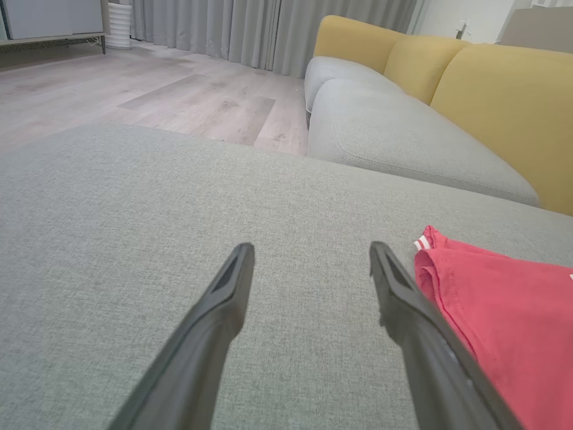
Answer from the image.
**Question:** Which has the lower depth value, the spot at pixel (470, 395) or the spot at pixel (263, 45)?
**Answer:** The spot at pixel (470, 395).

**Question:** Which has the lower depth value, the spot at pixel (21, 51) or the spot at pixel (107, 93)?
**Answer:** The spot at pixel (107, 93).

**Question:** Which has the lower depth value, the spot at pixel (297, 301) or the spot at pixel (561, 34)?
**Answer:** The spot at pixel (297, 301).

**Question:** Is the spot at pixel (412, 318) less than 200 mm away from where the picture was taken? Answer yes or no.
**Answer:** yes

